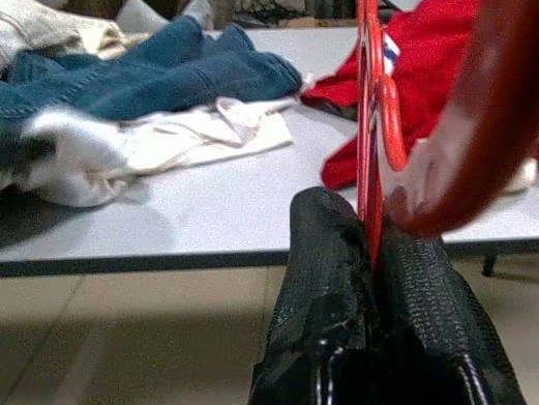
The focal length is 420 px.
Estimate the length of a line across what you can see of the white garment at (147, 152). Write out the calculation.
Actual size ~ 20.1 cm
Edge pixels: (48, 158), (287, 144)
Size in pixels = sqrt((287 - 48)**2 + (158 - 144)**2) = 239 px
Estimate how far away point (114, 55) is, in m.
0.616
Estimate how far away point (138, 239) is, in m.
0.292
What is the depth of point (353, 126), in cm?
45.5
